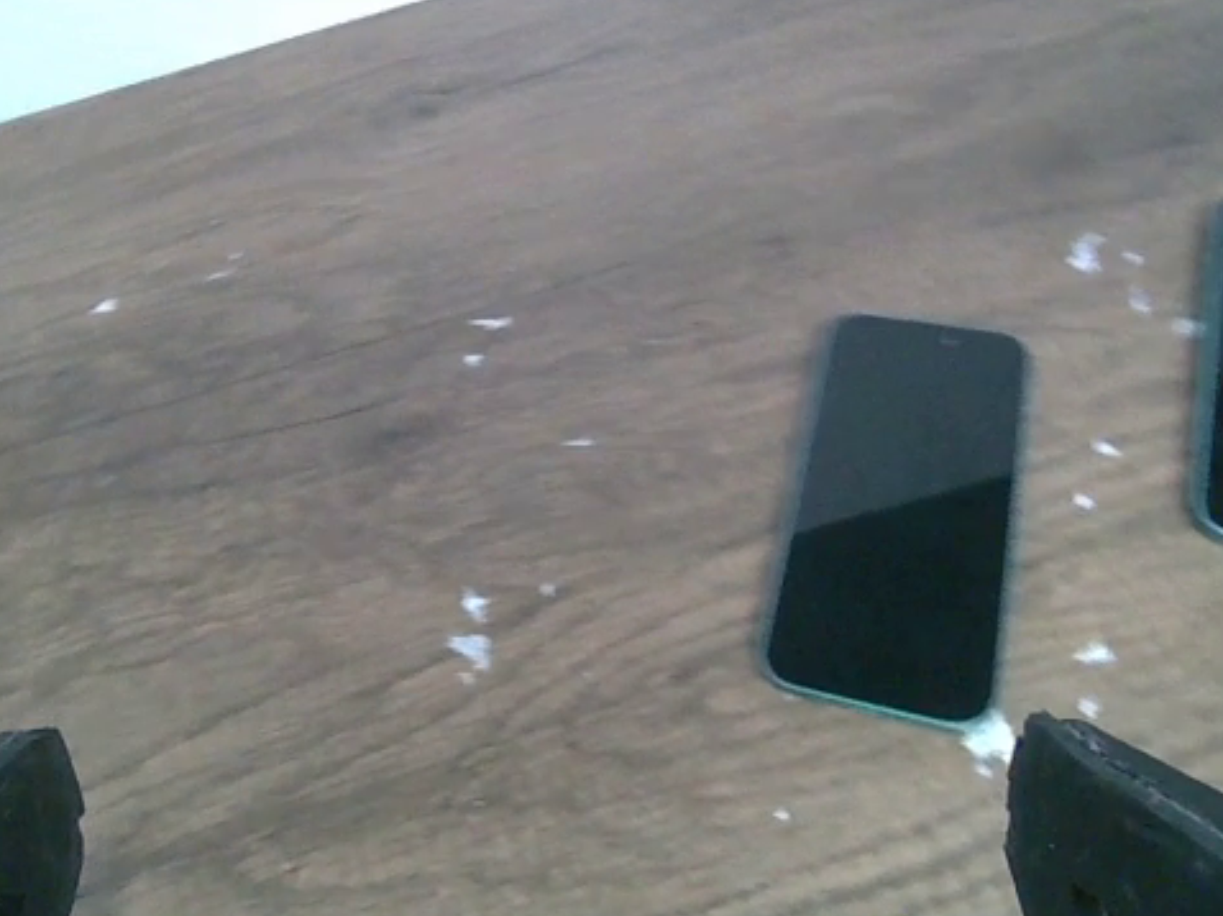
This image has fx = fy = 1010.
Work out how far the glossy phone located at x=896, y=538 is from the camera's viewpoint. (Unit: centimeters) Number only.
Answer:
33
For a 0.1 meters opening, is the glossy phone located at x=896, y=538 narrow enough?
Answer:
yes
